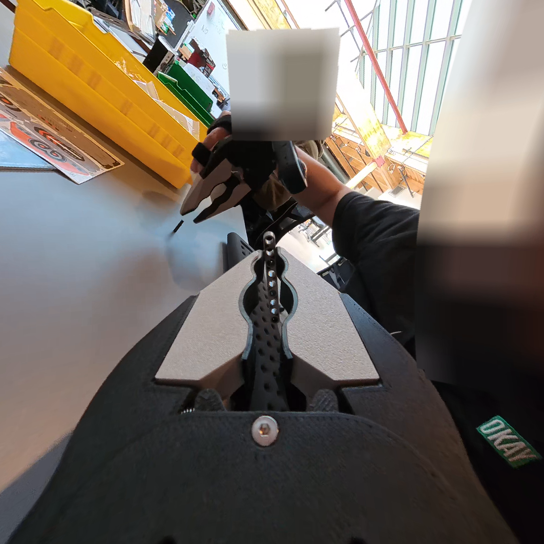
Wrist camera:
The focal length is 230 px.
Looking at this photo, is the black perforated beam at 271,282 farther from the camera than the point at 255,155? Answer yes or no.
No.
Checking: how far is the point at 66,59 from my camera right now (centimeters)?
32.3
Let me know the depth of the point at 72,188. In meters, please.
0.264
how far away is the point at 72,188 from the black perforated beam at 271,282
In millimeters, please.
275
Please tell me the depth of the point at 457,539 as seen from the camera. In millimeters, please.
37
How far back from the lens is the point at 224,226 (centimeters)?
52.5
